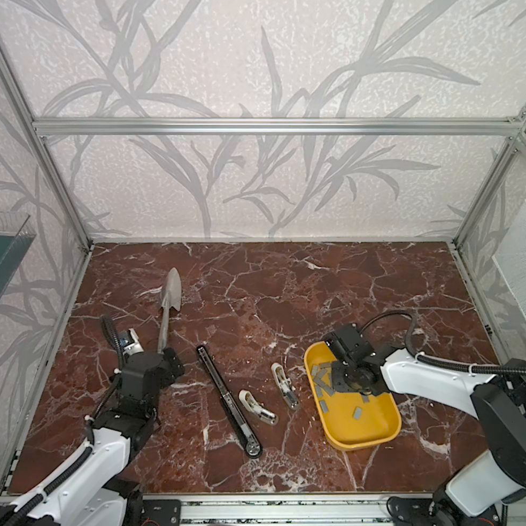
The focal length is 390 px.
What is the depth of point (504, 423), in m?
0.46
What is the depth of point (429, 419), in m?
0.89
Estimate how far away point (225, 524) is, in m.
0.77
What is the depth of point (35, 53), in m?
0.85
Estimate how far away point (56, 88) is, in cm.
90.7
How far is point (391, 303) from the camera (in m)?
1.10
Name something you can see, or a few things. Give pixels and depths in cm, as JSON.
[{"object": "grey toy trowel", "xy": [172, 296], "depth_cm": 107.4}]
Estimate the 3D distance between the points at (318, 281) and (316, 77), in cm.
53.4
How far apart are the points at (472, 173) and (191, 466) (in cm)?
104.7
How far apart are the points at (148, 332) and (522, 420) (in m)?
0.82
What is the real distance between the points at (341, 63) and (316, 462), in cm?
87.0
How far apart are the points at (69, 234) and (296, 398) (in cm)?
82.7
